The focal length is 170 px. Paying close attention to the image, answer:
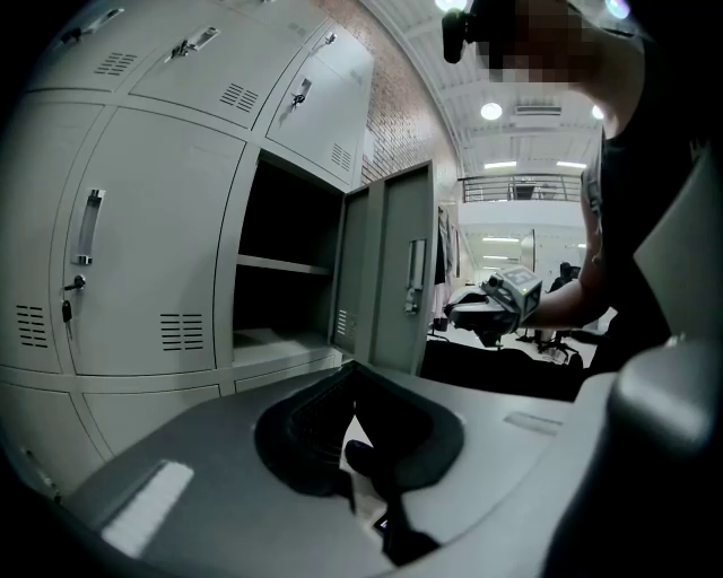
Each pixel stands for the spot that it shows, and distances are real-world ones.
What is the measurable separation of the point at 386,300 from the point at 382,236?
13.4cm

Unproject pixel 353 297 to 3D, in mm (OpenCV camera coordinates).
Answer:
(-22, 22, 403)

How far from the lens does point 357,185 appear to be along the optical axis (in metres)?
0.482

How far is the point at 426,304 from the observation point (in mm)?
275

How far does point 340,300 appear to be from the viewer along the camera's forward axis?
437mm

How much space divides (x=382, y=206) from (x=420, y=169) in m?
0.108

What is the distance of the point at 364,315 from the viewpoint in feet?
1.196

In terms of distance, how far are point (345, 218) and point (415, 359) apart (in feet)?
1.268

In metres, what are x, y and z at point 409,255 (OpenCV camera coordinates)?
(0.086, -0.060, 0.302)

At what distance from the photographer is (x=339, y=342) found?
0.433m

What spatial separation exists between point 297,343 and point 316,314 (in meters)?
0.126

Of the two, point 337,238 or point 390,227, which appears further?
point 337,238

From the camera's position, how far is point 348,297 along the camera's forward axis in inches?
16.35

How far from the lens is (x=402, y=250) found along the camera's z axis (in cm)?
31.6

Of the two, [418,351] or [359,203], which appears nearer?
[418,351]

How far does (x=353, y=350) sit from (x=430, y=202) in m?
0.357

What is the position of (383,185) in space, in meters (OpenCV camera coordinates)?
(0.047, -0.229, 0.344)

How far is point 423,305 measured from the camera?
27.9cm

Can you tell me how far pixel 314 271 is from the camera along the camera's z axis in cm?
42.8

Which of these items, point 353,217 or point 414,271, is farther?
point 353,217

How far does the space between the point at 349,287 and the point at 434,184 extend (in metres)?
0.287
